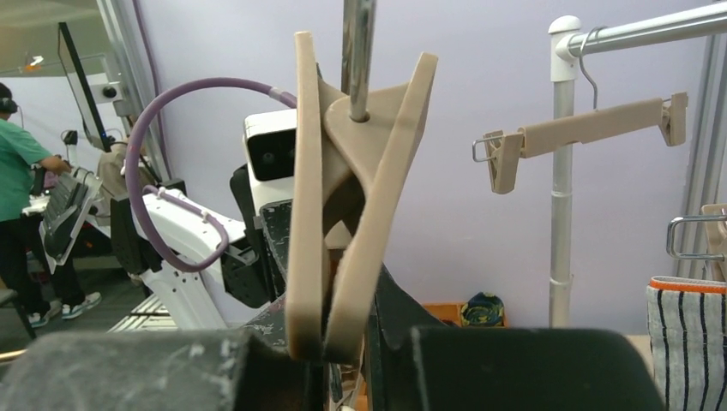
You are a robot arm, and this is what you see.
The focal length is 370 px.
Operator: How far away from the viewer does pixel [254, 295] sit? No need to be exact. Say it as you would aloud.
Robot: three hundred sixty-one millimetres
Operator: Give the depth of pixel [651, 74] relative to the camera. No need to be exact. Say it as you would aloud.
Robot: six hundred two millimetres
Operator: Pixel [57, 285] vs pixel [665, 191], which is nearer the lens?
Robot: pixel [665, 191]
